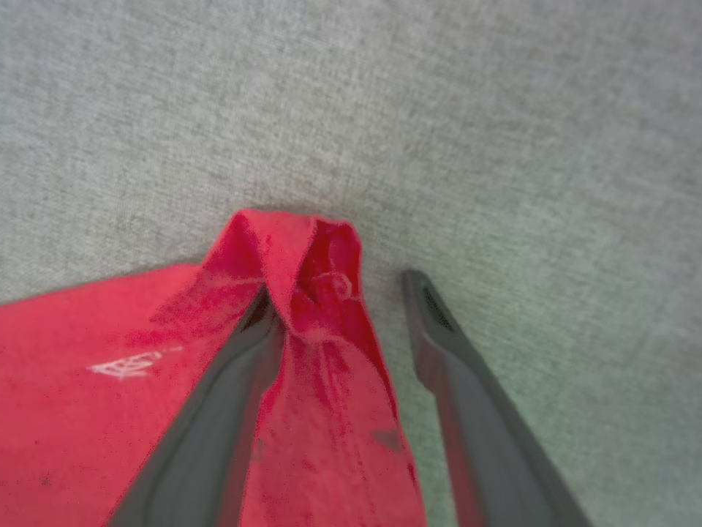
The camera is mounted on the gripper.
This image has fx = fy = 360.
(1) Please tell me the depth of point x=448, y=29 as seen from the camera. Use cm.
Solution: Maybe 7.7 centimeters.
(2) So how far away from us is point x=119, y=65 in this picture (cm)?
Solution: Estimated at 8.1 centimeters.
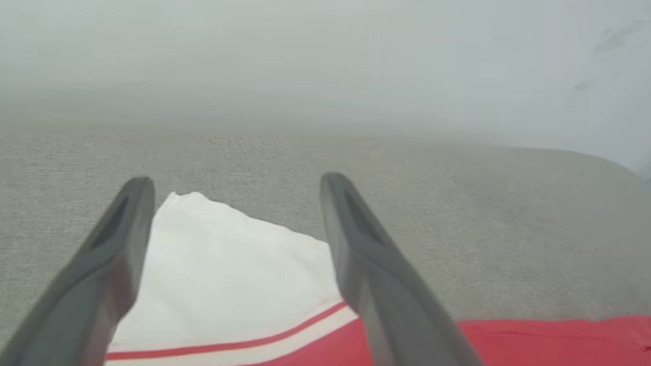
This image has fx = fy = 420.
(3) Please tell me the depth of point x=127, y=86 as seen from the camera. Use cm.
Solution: Maybe 50.4 centimeters.
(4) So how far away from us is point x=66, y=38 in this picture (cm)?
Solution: Estimated at 43.6 centimeters.
